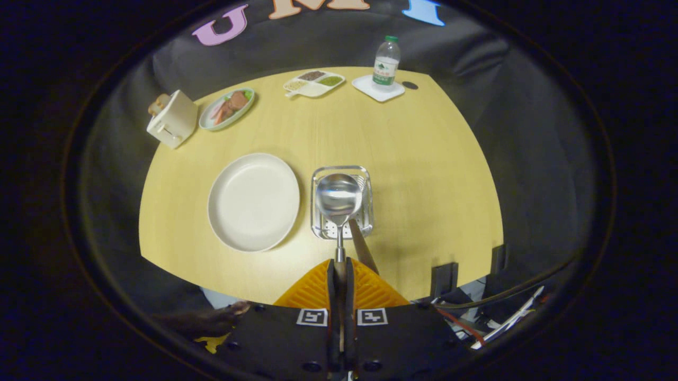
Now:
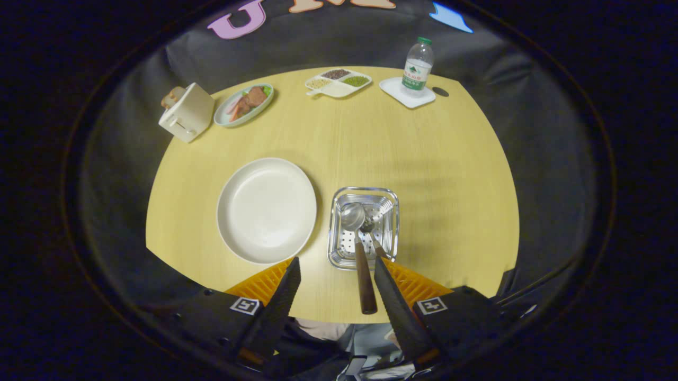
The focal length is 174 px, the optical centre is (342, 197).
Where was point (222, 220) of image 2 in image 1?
[213, 215]
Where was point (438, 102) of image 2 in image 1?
[408, 95]
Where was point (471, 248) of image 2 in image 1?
[452, 225]
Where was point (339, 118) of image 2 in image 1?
[316, 116]
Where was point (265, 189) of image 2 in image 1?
[252, 183]
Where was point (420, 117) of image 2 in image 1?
[390, 110]
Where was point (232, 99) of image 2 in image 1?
[215, 104]
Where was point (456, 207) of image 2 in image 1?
[431, 187]
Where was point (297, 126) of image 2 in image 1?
[278, 125]
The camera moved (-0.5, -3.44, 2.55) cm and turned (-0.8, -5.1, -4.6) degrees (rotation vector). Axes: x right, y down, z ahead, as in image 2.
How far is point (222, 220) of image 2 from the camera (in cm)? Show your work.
Match in image 1: (213, 215)
Lens distortion: too large to triangulate
Depth by eye: about 29.0 cm
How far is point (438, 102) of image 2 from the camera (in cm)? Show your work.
Match in image 1: (408, 95)
Lens distortion: too large to triangulate
Depth by eye: about 36.5 cm
